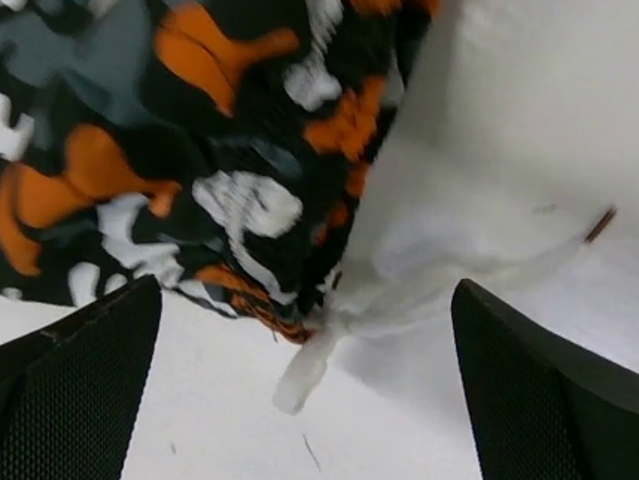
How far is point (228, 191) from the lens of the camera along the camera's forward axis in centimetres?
15.5

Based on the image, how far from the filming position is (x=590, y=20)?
0.15 m

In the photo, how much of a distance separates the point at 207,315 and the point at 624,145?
0.16m

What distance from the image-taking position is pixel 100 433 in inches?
4.45

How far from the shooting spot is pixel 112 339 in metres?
0.12

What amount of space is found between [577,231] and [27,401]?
0.478 ft

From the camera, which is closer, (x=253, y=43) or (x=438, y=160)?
(x=253, y=43)

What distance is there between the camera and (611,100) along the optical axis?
0.504ft

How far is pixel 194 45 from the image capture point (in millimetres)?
131

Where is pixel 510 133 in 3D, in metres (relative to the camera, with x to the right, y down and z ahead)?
(0.055, -0.031, 0.167)

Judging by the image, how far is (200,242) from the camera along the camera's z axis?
169mm

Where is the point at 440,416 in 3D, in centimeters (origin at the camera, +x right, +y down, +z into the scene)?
(4.3, 6.2, 20.8)

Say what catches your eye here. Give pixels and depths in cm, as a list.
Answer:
- white drawstring (329, 346): 21.7 cm

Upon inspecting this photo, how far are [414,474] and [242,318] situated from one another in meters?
0.09

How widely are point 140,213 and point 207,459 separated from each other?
14.3 cm

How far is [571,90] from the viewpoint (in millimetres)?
157

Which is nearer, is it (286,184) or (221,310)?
(286,184)

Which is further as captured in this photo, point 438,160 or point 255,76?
point 438,160
